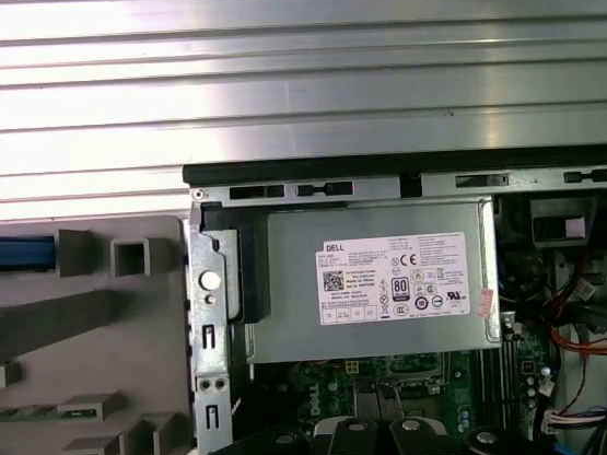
Prompt: What's the real length of the power supply, longest dimension (cm)? Digits only.
Response: 11.6

Prompt: Which one is more in the foreground, the holder or the power supply?
Response: power supply

Prompt: Distance between the holder located at (x=100, y=319) and the power supply located at (x=378, y=282) please
I need it in cm. Digits only.
Response: 26.4

Prompt: Looking at the picture, what's the actual width of the power supply (cm)? Digits only.
Response: 7.5

